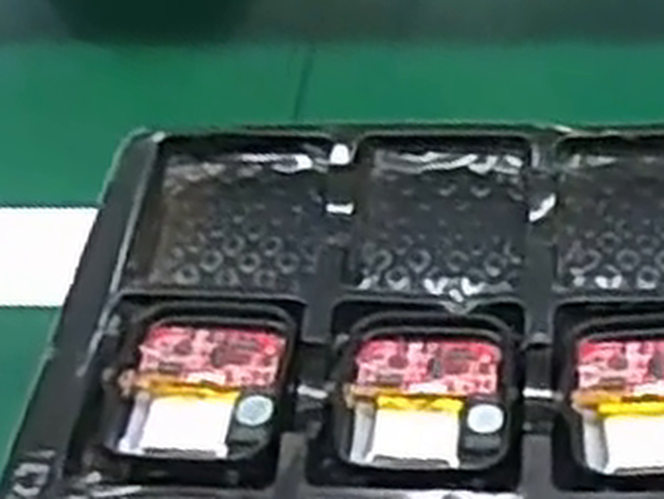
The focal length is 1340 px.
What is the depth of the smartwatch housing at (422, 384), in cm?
28.8
